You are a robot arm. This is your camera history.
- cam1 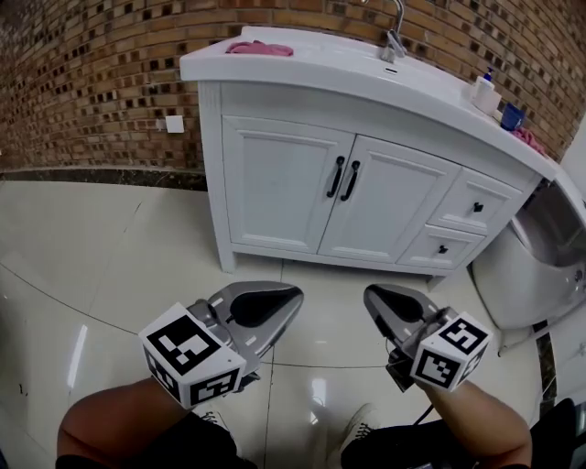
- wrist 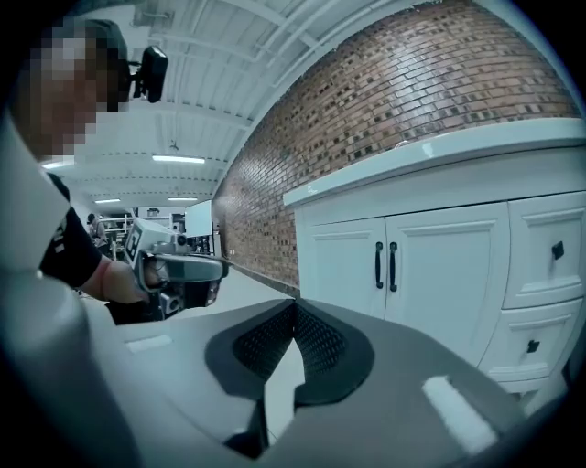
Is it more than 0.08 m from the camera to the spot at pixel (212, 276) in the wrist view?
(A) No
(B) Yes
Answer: (B)
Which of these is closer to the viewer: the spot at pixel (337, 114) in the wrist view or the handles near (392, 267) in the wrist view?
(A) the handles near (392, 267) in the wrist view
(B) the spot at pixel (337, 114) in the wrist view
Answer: (A)
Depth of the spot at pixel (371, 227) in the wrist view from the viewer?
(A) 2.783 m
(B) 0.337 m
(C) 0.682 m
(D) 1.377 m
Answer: (B)
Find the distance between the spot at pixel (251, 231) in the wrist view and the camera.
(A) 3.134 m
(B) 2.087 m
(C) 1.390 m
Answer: (B)
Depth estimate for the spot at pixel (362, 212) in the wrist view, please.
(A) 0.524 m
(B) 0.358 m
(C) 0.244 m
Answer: (B)
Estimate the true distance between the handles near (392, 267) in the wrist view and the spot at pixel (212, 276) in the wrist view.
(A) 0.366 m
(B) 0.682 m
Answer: (A)
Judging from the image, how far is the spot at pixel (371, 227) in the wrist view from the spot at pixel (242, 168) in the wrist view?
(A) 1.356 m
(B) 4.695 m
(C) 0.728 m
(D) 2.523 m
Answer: (D)
